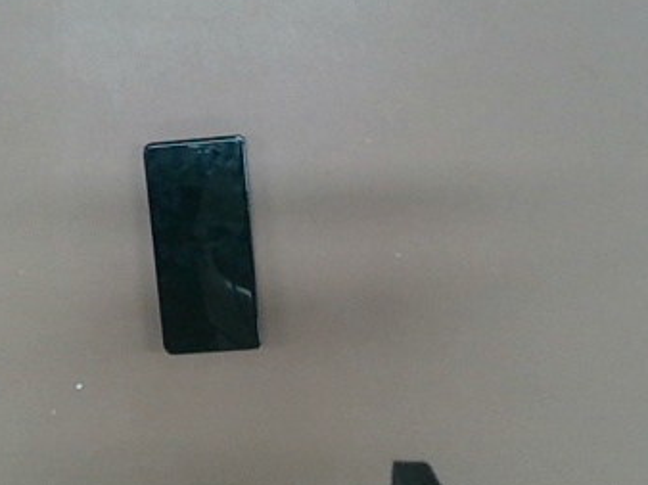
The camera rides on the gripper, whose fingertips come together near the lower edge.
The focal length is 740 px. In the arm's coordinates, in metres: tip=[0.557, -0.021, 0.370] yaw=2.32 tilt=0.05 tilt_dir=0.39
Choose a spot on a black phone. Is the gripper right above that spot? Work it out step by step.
Black phone: at (196, 175)
Spot straight below the gripper: (217, 209)
Gap right in the picture ≈ -0.014 m
Gap up in the picture ≈ 0.024 m
Picture right, in the arm's axes = (cos(yaw), sin(yaw)) = (cos(2.32), sin(2.32)) = (-0.681, 0.732)
Picture up, in the arm's axes = (-sin(yaw), cos(yaw)) = (-0.732, -0.681)
Move = gap right × picture right + gap up × picture up = -0.014 × (-0.681, 0.732) + 0.024 × (-0.732, -0.681) = (-0.008, -0.027) m
Target = tip + move = (0.557, -0.021) + (-0.008, -0.027) = (0.549, -0.048) m
Length of the move = √((-0.008)² + (-0.027)²) = 0.028 m
Lined up (within 0.02 m)? 0.028 ≥ 0.02, so no
